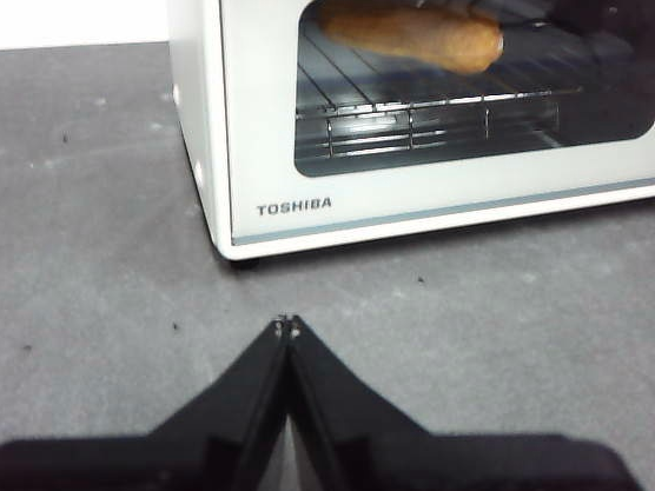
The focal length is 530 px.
fingertip-to-oven located at (396, 194) lateral offset: 6.0 cm right
the oven located at (396, 194) along-axis distance ahead of gripper: 17.9 cm
